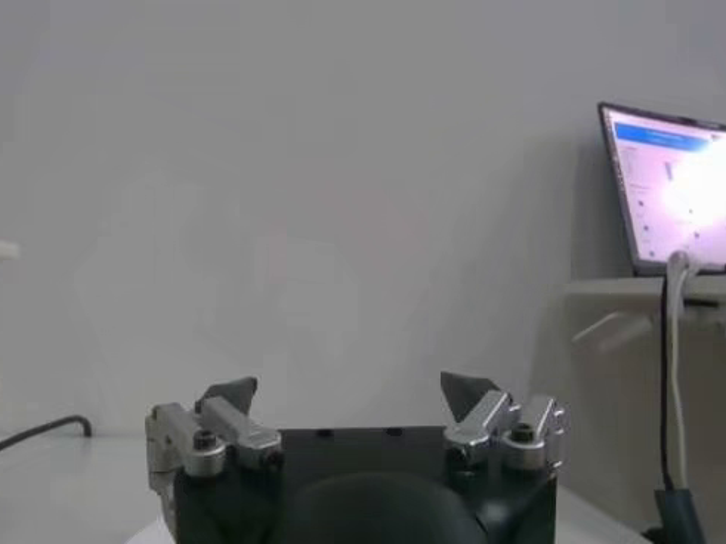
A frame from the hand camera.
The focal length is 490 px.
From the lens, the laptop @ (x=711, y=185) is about 29 inches away.
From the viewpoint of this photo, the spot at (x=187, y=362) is 22 inches away.
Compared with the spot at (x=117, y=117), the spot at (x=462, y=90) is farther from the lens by 6 inches.
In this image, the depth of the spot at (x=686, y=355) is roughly 29 inches.
